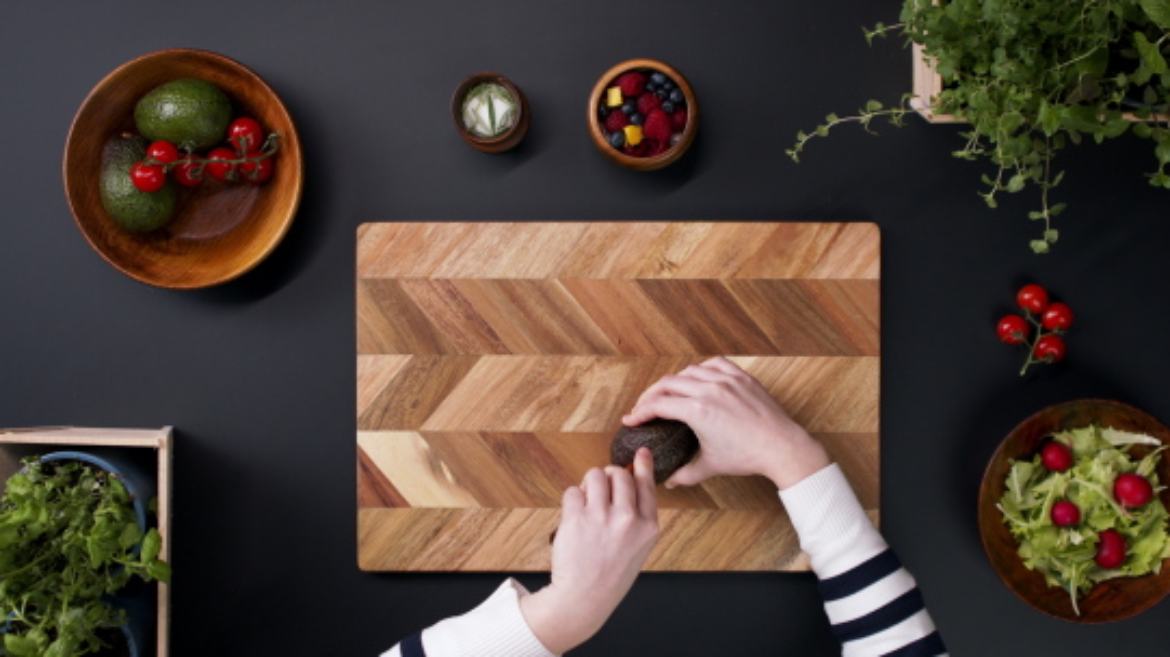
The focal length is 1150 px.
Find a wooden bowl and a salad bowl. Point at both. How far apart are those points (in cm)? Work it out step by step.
Wooden bowl: pixel (204, 208), depth ≈ 98.0 cm
Salad bowl: pixel (1112, 588), depth ≈ 95.8 cm
Difference in the image plane ≈ 83.0 cm
Depth difference = 98.0 - 95.8 = 2.2 cm
Distance = sqrt(difference in the image plane^2 + depth difference^2) = sqrt(83.0^2 + 2.2^2) = 83.0 cm
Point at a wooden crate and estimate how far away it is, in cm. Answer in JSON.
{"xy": [933, 87], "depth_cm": 94.1}
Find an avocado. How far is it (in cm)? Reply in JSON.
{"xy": [184, 113], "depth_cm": 92.8}
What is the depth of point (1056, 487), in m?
0.94
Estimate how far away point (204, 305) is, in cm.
101.0
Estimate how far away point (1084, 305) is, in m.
1.01
